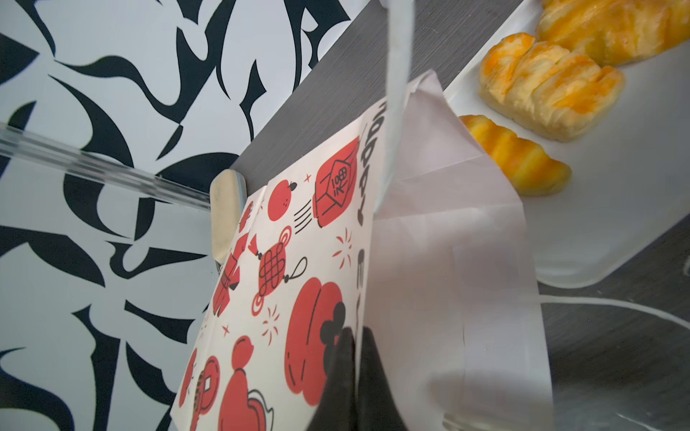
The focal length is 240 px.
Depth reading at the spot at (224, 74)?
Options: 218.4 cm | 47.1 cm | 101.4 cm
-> 47.1 cm
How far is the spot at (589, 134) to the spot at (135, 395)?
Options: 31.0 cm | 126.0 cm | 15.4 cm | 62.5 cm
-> 62.5 cm
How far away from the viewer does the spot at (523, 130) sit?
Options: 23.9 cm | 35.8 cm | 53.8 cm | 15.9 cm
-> 23.9 cm
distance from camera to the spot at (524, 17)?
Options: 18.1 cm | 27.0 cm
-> 27.0 cm
